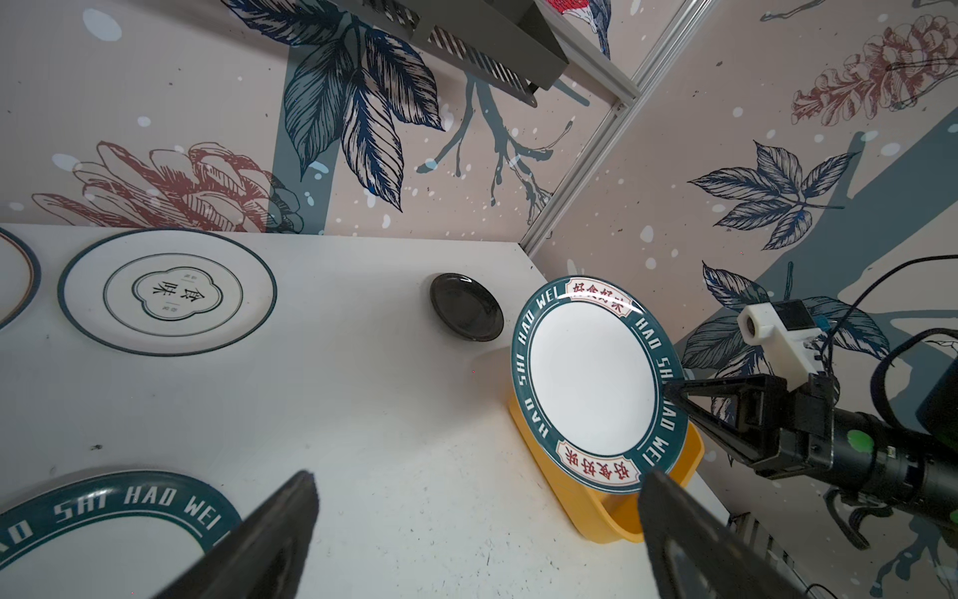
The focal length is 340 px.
Looking at the gripper, you'd find the yellow plastic bin near (603, 514) off to the right in this shot.
Looking at the lettered-rim plate near (656, 452), you'd find the gripper off to the left in this shot.
